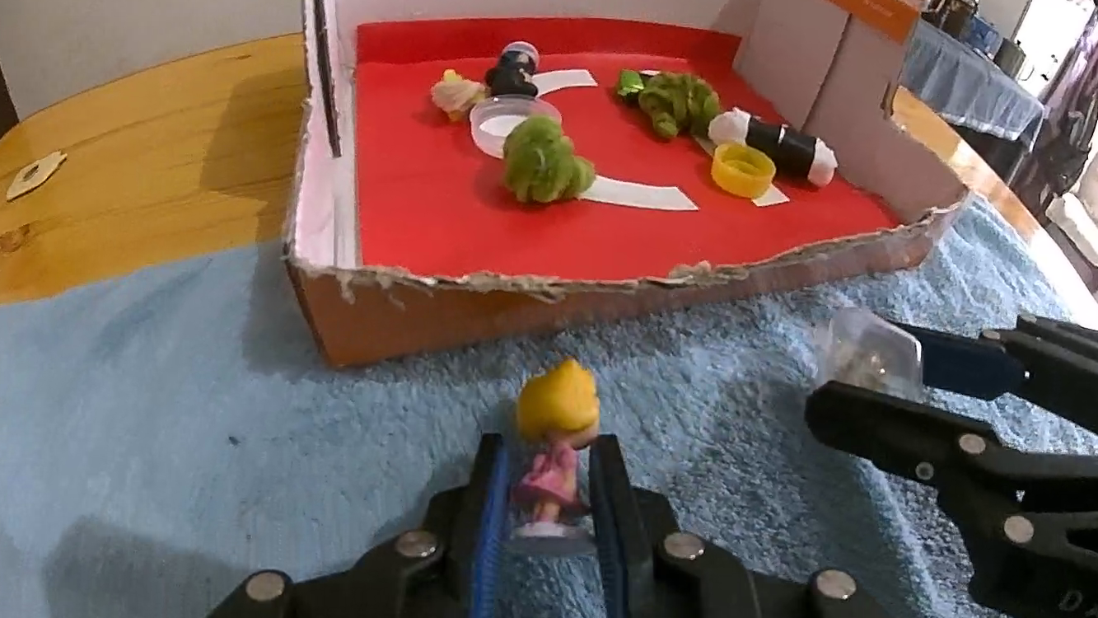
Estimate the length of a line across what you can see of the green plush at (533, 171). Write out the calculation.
Real size ≈ 2.8 cm
Edges: (512, 190), (570, 142)
Size in pixels = √((570 − 512)² + (190 − 142)²) = 75 px
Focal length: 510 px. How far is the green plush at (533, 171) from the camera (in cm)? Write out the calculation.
Distance from the camera = focal length × real size ÷ size in pixels = 510 × 2.8 ÷ 75 = 19.0 cm
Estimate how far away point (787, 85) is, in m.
0.277
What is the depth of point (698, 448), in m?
0.143
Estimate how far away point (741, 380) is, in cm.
15.9
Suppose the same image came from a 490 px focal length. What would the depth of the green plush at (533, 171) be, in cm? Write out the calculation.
Distance from the camera = focal length × real size ÷ size in pixels = 490 × 2.8 ÷ 75 = 18.3 cm
